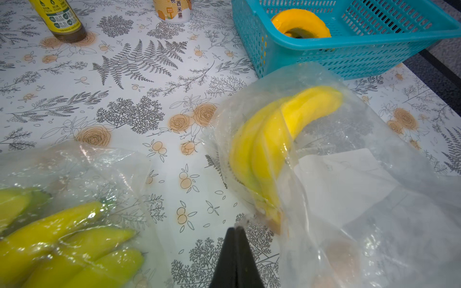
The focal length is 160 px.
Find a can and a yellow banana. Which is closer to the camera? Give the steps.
Can: pixel (173, 10), depth ≈ 30.6 cm
Yellow banana: pixel (93, 242), depth ≈ 13.4 cm
Comparison: 13.4 < 30.6
Closer: yellow banana
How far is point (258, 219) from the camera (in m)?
0.188
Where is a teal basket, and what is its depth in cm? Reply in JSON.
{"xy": [359, 23], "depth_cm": 37.6}
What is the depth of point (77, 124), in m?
0.209
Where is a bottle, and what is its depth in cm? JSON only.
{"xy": [64, 25], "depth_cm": 24.5}
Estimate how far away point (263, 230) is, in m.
0.184
